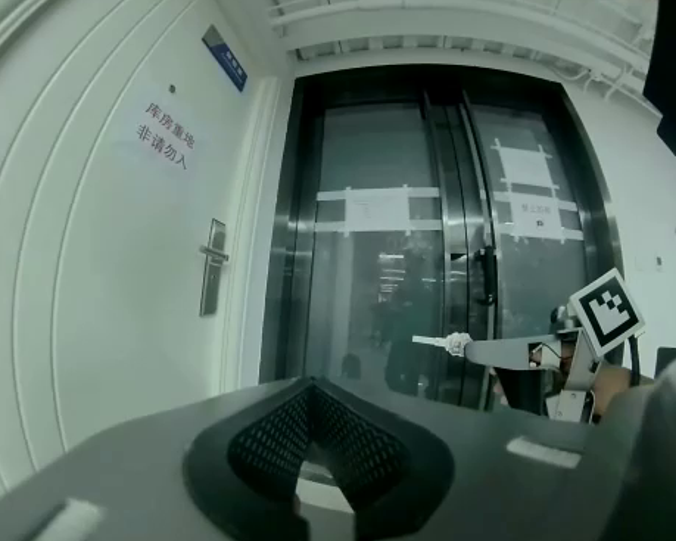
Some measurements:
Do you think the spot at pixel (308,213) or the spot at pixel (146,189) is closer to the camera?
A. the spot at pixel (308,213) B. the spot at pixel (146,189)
B
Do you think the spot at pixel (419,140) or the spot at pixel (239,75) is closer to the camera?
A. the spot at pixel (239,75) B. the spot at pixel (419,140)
A
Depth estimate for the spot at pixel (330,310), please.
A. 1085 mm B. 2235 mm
A
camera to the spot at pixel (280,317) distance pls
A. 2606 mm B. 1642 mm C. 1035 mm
C
